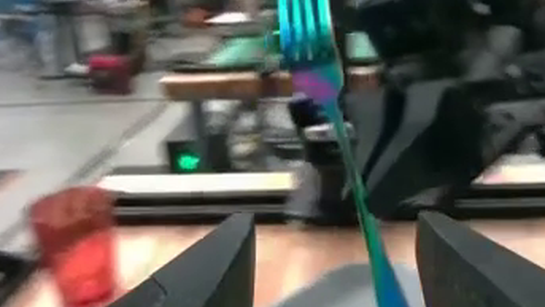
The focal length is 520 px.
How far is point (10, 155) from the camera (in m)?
3.696
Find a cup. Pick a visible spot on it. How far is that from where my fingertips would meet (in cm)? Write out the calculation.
Where the fingertips would meet: pixel (343, 237), depth ≈ 11.0 cm
Cup: pixel (72, 213), depth ≈ 57.1 cm
Forward = object depth − fingertip depth = 57.1 − 11.0 = 46.1 cm
Right of the fingertips ≈ -25.9 cm
Down from the fingertips ≈ 5.5 cm
Distance = √(forward² + right² + down²) = √(46.1² + (-25.9)² + 5.5²) = 53.2 cm
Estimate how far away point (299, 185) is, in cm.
77.8
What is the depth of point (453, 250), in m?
0.086
